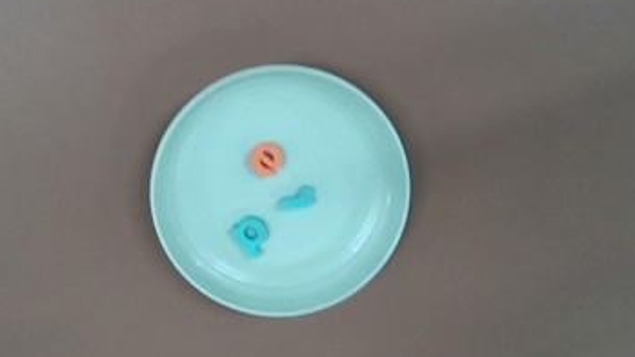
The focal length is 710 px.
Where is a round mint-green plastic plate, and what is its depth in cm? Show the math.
Location: (319, 248)
Opposite edges: (151, 191), (408, 191)
Apparent span = 408 - 151 = 257 px
Physical span ≈ 19.7 cm
Distance from the camera = focal length * physical span / apparent span = 710 * 19.7 / 257 = 54.4 cm
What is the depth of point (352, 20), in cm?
53.4
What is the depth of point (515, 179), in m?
0.562
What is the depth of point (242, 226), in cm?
55.9
